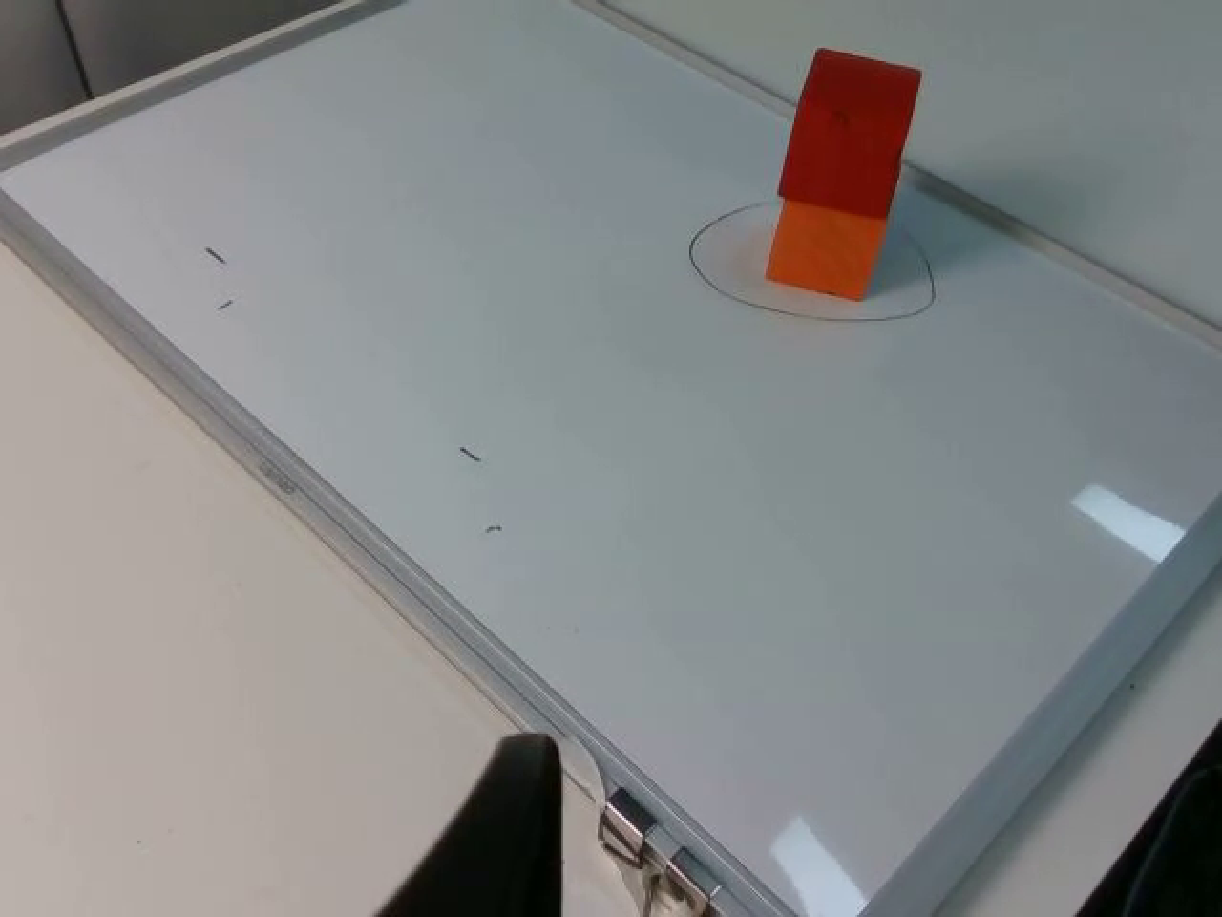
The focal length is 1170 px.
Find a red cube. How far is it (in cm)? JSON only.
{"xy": [850, 127], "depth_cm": 51.6}
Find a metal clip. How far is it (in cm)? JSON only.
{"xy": [646, 864], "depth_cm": 39.6}
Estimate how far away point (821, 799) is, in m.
0.412
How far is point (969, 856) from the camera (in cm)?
40.2
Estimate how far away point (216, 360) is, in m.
0.542
